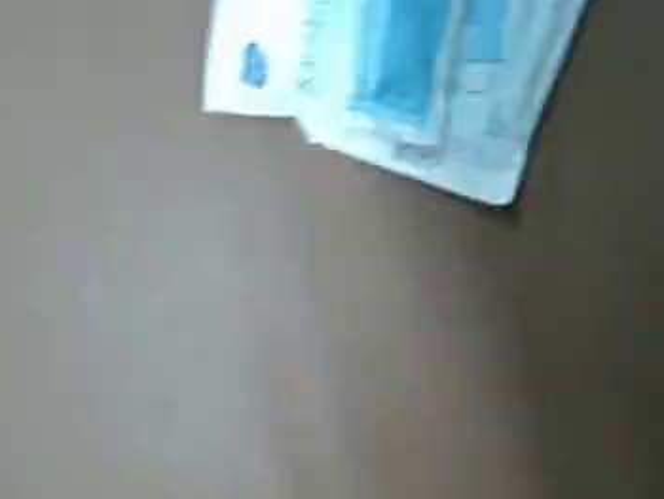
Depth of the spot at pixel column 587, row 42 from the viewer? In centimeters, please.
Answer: Roughly 47.0 centimeters from the viewpoint.
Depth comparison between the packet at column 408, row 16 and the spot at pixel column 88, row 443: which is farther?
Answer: Farther: the spot at pixel column 88, row 443
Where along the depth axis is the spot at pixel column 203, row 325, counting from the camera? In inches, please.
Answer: Maybe 20.0 inches.
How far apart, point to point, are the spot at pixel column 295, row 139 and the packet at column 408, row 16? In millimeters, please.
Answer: That's roughly 103 millimeters.
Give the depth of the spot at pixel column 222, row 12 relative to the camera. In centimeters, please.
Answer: Roughly 45.8 centimeters.
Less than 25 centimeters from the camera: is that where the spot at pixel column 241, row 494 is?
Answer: no
